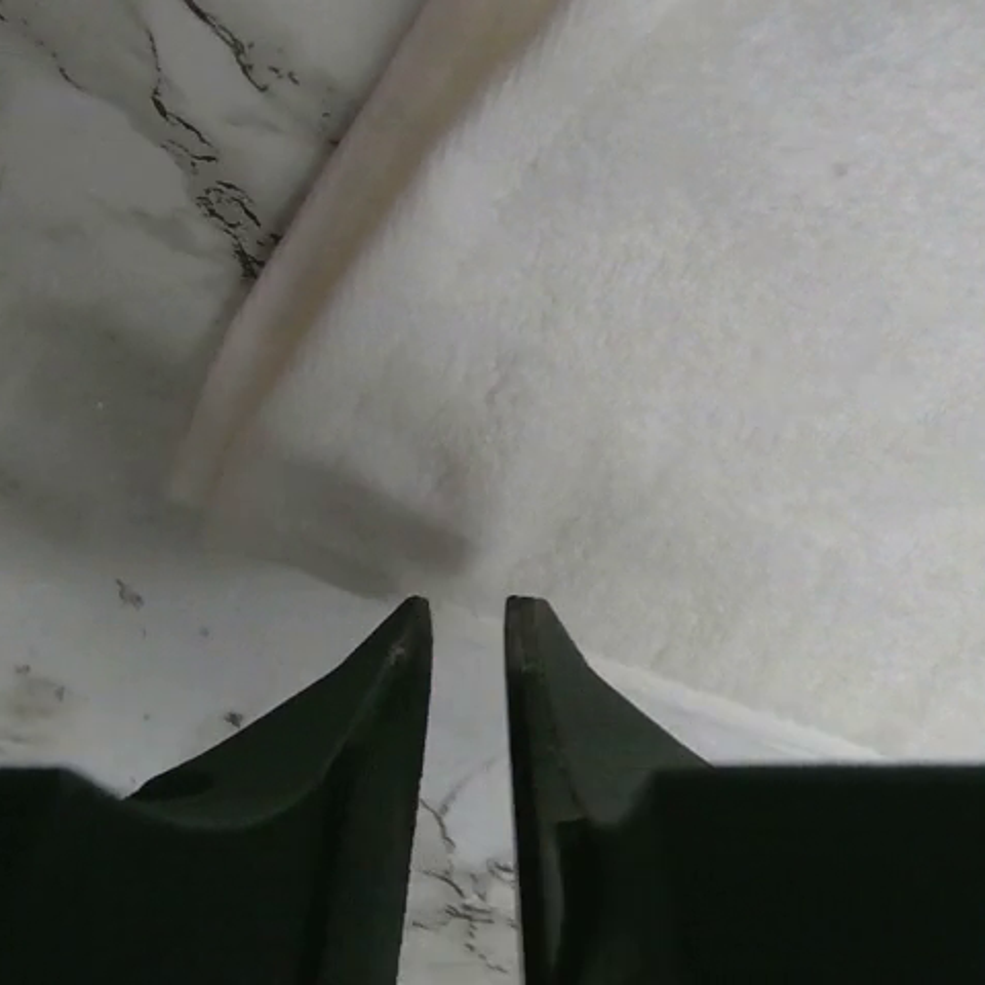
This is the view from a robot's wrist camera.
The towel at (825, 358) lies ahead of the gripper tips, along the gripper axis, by 5 cm.
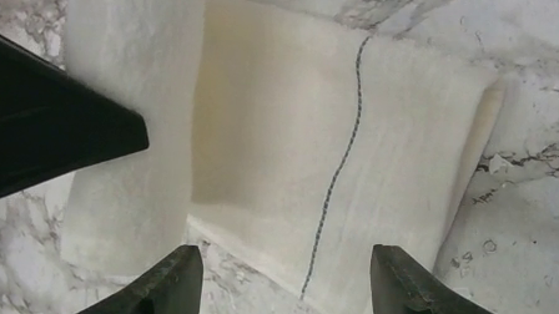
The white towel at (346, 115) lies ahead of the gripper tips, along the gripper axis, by 14 cm.
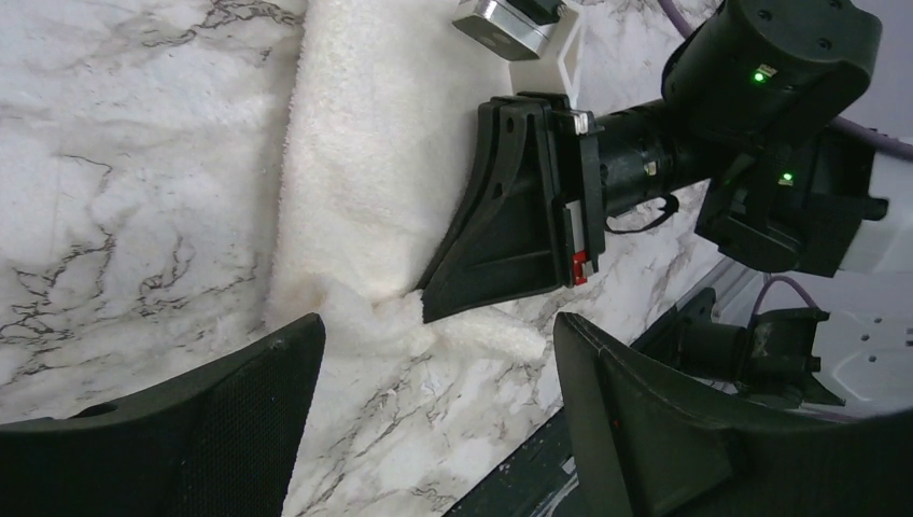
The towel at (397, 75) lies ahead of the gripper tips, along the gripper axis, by 15 cm.
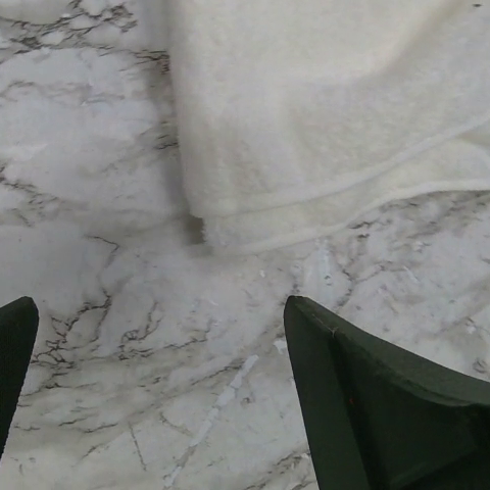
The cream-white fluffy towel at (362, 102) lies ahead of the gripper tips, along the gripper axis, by 10 cm.
